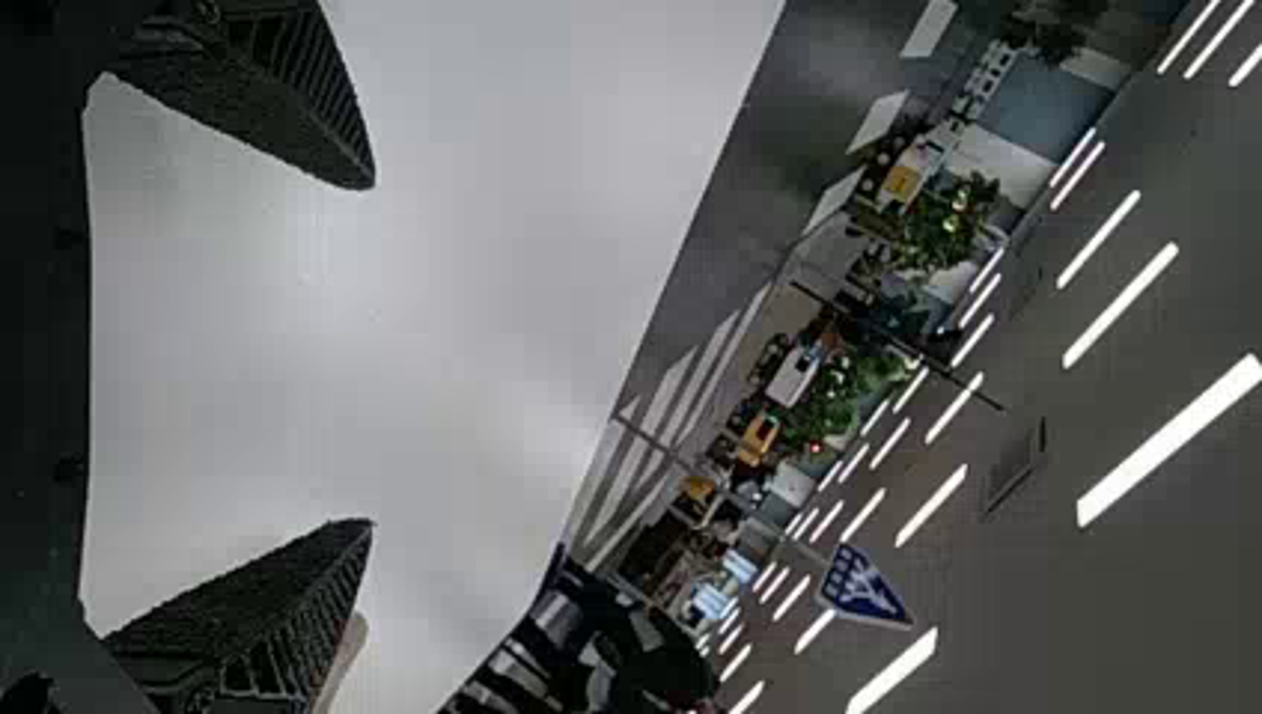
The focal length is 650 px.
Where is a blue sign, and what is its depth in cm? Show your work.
Position in the image: (855, 590)
Endpoints: (833, 566), (894, 627)
Size in pixels = √((894 − 833)² + (627 − 566)²) = 86 px
Actual size ≈ 41.6 cm
Distance from the camera = focal length × actual size / size in pixels = 650 × 41.6 / 86 = 314.4 cm
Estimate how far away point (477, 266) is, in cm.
32.4
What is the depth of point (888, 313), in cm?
765.1
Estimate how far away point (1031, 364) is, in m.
5.956
